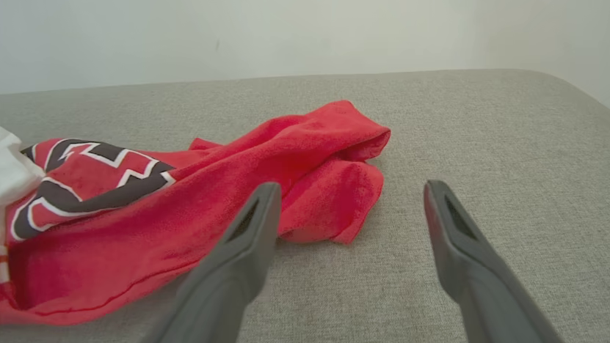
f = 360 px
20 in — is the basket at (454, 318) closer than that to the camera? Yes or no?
This photo doesn't show any basket.
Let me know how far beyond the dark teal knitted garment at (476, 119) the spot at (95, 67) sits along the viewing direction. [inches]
I don't see any dark teal knitted garment in this image.
Could you estimate how far the garment at (306, 163) is from the camera in inches?
8.2 in
